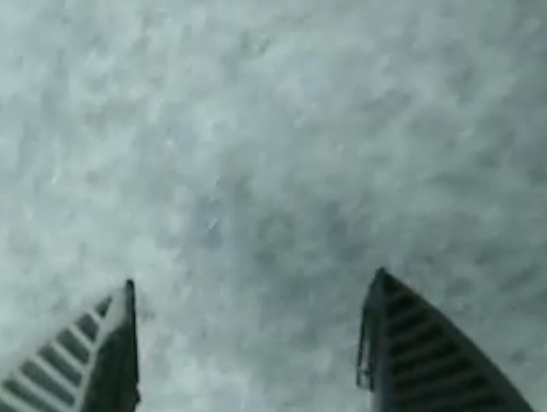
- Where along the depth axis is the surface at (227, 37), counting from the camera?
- It's about 14.9 cm away.
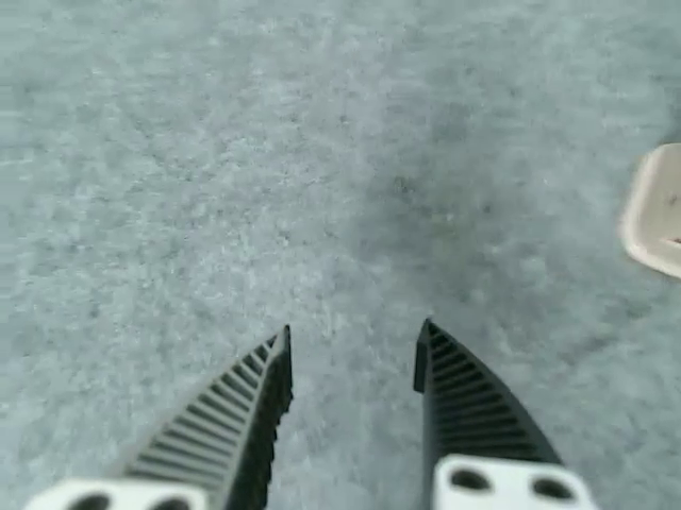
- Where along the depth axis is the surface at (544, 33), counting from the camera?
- It's about 27.1 cm away.
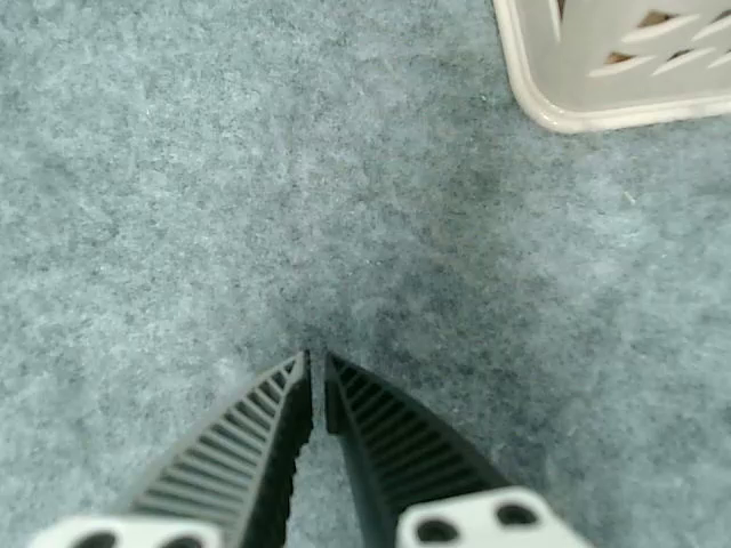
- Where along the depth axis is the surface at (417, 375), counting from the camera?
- It's about 14.0 cm away.
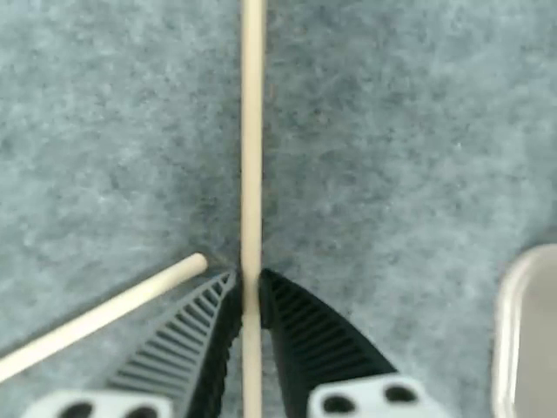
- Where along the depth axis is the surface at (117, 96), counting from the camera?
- It's about 12.2 cm away.
